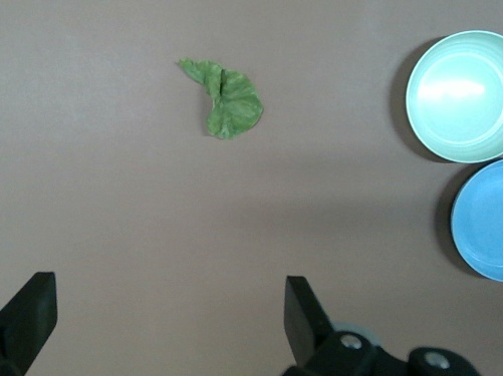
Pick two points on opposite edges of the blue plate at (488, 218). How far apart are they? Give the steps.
True size ≈ 16.6 cm
Opposite edges: (481, 168), (481, 275)
Apparent size = 275 − 168 = 107 px
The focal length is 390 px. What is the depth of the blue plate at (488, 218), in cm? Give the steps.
Depth = focal length × true size / apparent size = 390 × 16.6 / 107 = 60.5 cm
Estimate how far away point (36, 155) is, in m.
0.614
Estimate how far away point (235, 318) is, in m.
0.629
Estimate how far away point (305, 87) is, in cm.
60.2
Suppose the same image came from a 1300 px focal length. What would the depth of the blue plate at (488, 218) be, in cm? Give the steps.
Depth = focal length × true size / apparent size = 1300 × 16.6 / 107 = 201.7 cm
